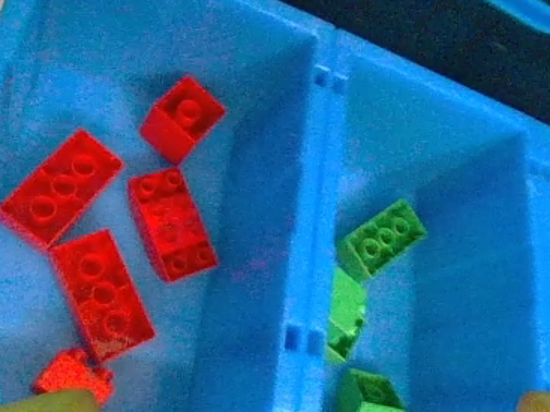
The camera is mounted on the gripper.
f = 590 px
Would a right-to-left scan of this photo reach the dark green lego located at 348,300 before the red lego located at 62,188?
yes
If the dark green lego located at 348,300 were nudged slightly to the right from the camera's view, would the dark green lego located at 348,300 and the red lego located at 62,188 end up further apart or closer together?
further apart
